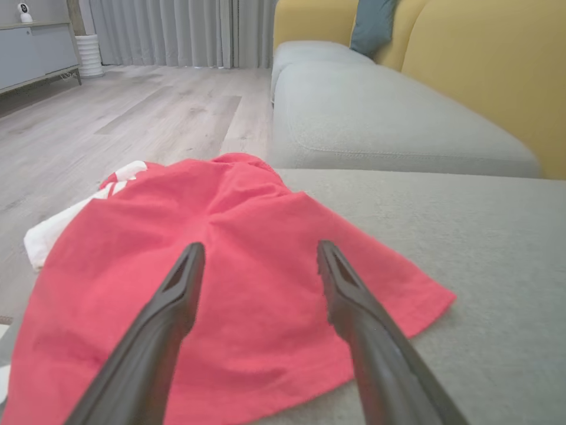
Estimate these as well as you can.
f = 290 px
In the real scene, the garment @ x=229, y=265 and the point at x=229, y=85 are separated by 104.5in, point to point.
Out of the point at x=257, y=99 and the point at x=63, y=305, closest to the camera is the point at x=63, y=305.
The garment @ x=229, y=265 is at a depth of 7.4in.
Checking the point at x=133, y=227 against the point at x=56, y=58, the one with less depth is the point at x=133, y=227.
